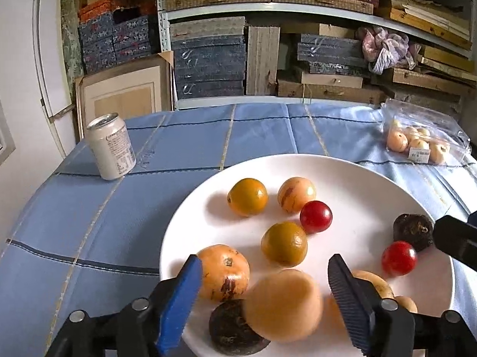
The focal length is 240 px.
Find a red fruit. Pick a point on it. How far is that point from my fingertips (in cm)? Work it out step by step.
Where the fingertips would meet: at (265, 258), depth ≈ 13.1 cm
Red fruit: at (316, 216), depth ≈ 21.0 cm
Forward = object depth - fingertip depth = 21.0 - 13.1 = 7.9 cm
Right of the fingertips ≈ 4.6 cm
Down from the fingertips ≈ -1.8 cm
Distance = sqrt(forward^2 + right^2 + down^2) = sqrt(7.9^2 + 4.6^2 + (-1.8)^2) = 9.3 cm
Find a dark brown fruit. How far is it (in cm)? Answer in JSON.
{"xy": [234, 338], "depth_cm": 12.3}
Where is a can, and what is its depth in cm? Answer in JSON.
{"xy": [107, 135], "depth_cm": 25.7}
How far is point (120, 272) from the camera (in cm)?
18.8
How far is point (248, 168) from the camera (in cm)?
26.3
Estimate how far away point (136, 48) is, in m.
0.969
